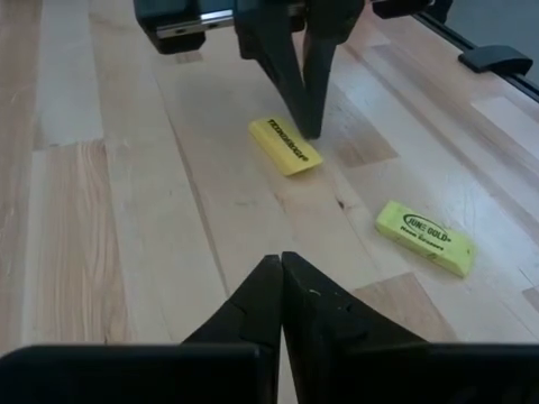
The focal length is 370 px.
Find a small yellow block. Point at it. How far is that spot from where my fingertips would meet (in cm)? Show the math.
Where the fingertips would meet: at (283, 268), depth ≈ 11.0 cm
Small yellow block: at (295, 156), depth ≈ 22.2 cm
Ahead = object depth - fingertip depth = 22.2 - 11.0 = 11.2 cm
Right of the fingertips ≈ 1.8 cm
Down from the fingertips ≈ -4.9 cm
Distance = √(ahead² + right² + down²) = √(11.2² + 1.8² + (-4.9)²) = 12.4 cm
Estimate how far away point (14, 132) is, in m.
0.242
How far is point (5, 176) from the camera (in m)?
0.216
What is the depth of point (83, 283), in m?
0.173
